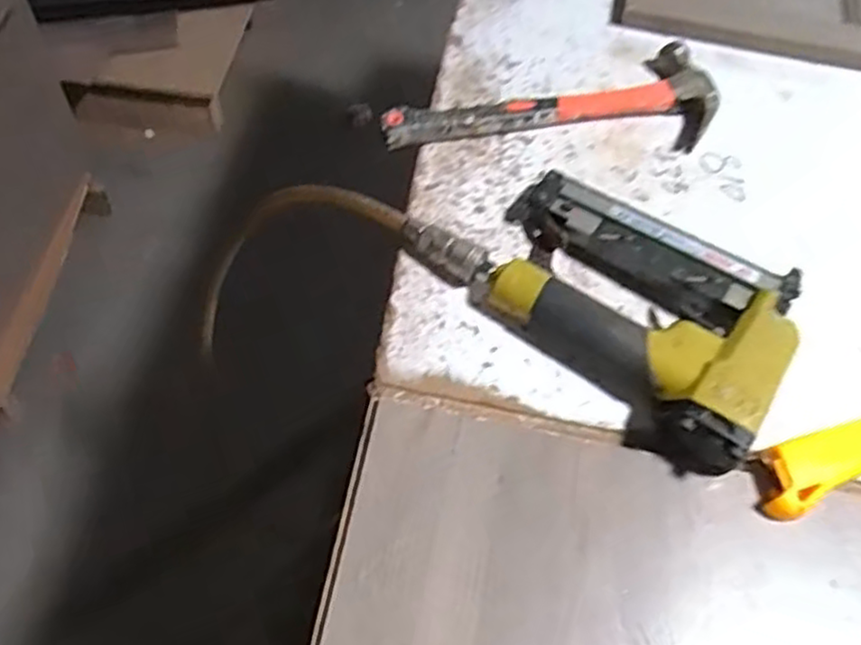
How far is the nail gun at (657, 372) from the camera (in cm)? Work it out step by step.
Endpoints: (403, 234), (778, 390)
Actual span ~ 25.9 cm
Span in pixels = sqrt((778 - 403)**2 + (390 - 234)**2) = 406 px
Focal length ~ 730 px
Distance from the camera = focal length * actual span / span in pixels = 730 * 25.9 / 406 = 46.6 cm
